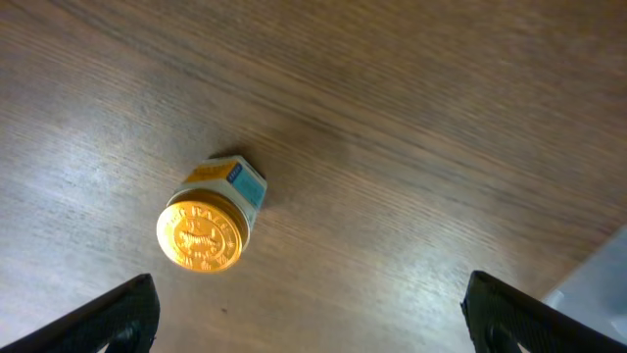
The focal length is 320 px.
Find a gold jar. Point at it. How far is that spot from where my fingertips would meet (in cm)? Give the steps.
Where the fingertips would meet: at (311, 290), depth ≈ 9.5 cm
Gold jar: at (208, 217), depth ≈ 13.5 cm
Forward = object depth − fingertip depth = 13.5 − 9.5 = 4.0 cm
Right of the fingertips ≈ -4.4 cm
Down from the fingertips ≈ -1.7 cm
Total distance = √(forward² + right² + down²) = √(4.0² + (-4.4)² + (-1.7)²) = 6.2 cm
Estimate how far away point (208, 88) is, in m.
0.162
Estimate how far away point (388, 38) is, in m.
0.146
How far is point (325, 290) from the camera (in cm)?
21.5
